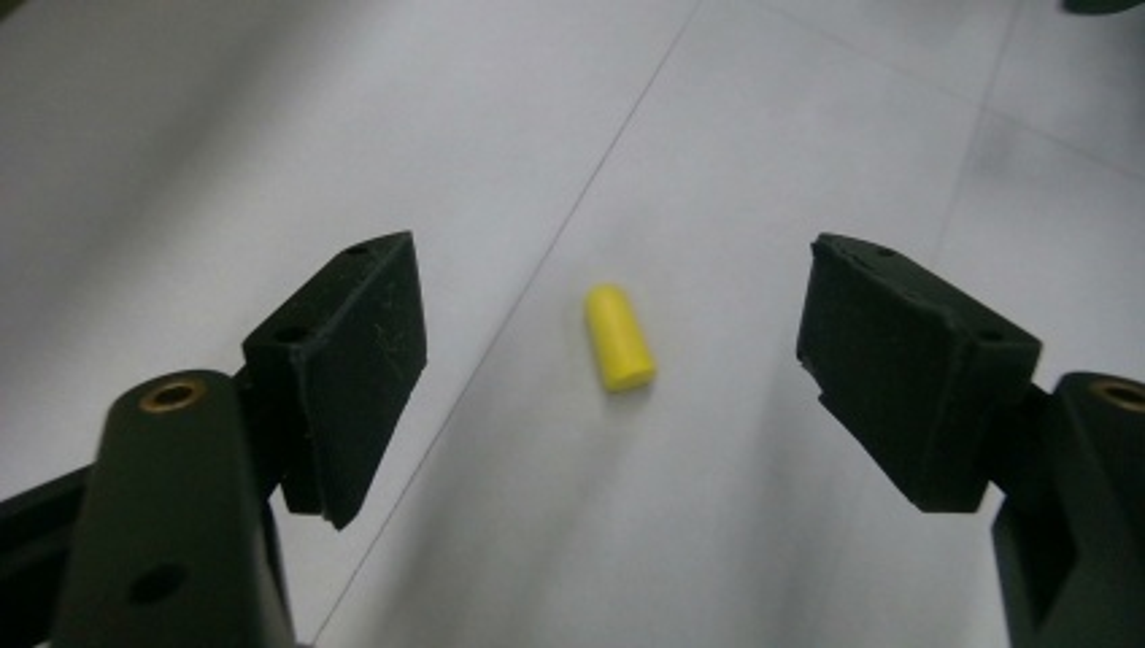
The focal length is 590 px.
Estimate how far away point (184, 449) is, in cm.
6.3
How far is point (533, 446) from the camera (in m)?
0.133
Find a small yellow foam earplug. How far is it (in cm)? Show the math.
Pixel: (625, 360)
Edges: (600, 285), (634, 387)
Span in the image = sqrt((634 - 600)^2 + (387 - 285)^2) = 108 px
Physical span: about 2.5 cm
Distance = focal length * physical span / span in the image = 590 * 2.5 / 108 = 13.7 cm
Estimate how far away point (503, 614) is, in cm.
12.2
